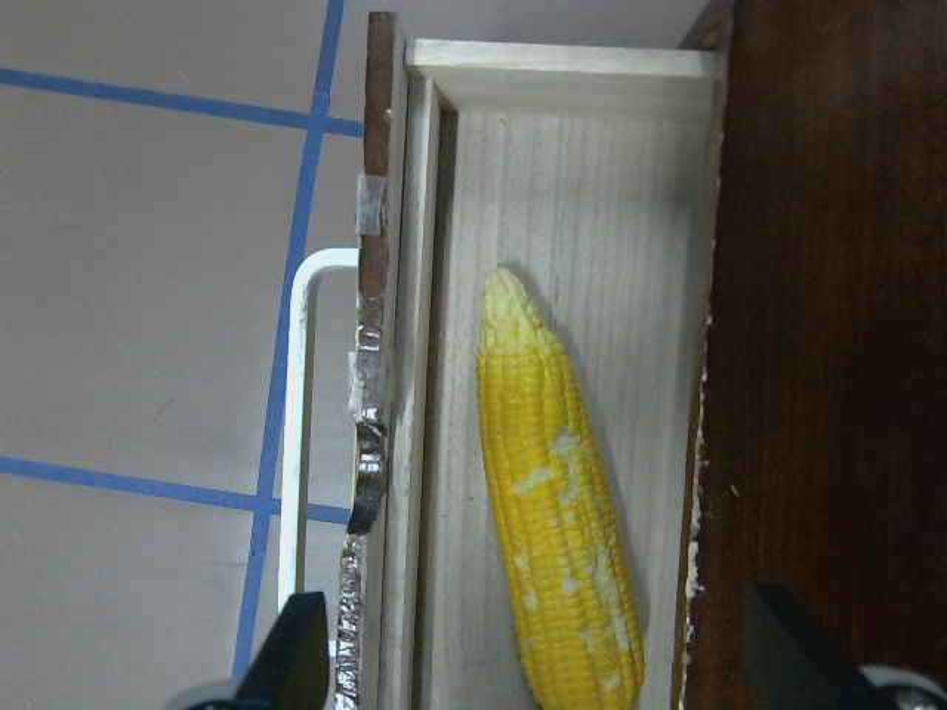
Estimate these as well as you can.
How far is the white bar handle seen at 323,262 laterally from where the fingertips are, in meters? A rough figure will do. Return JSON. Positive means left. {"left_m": 0.08}
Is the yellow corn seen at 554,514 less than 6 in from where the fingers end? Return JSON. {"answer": true}
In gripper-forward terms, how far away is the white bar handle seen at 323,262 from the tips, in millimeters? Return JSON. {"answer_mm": 154}
